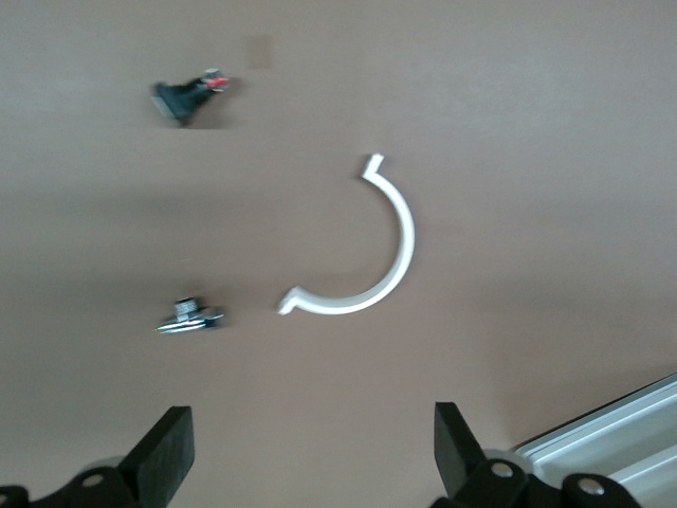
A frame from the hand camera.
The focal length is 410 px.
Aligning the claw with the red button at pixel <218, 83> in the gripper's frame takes 10.5 cm to the left and 20.6 cm up.
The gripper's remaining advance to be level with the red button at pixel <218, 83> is 23.3 cm.
